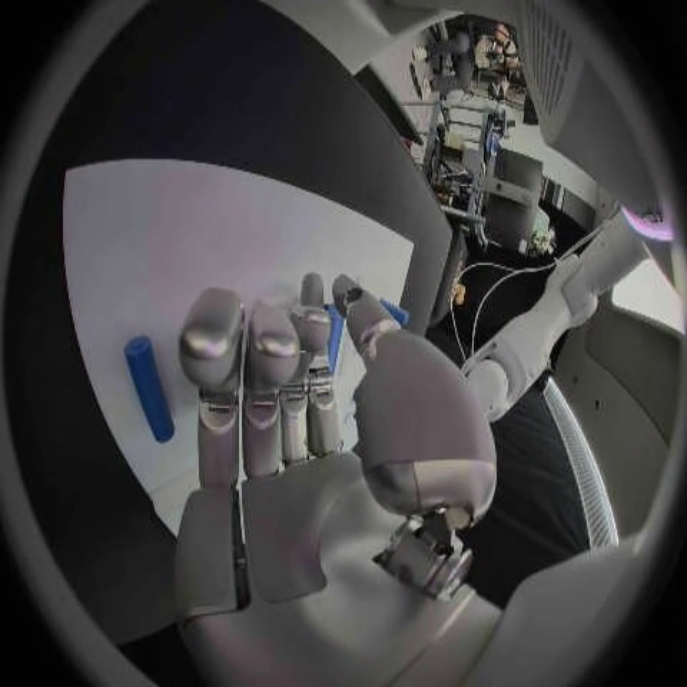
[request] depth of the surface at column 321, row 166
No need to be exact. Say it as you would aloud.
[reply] five inches
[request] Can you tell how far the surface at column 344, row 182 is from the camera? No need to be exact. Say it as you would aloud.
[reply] six inches
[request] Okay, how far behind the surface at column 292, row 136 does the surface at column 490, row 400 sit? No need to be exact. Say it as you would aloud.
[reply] seven inches
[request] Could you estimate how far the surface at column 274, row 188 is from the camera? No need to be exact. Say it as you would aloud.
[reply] four inches
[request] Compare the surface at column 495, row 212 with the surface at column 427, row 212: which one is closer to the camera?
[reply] the surface at column 427, row 212
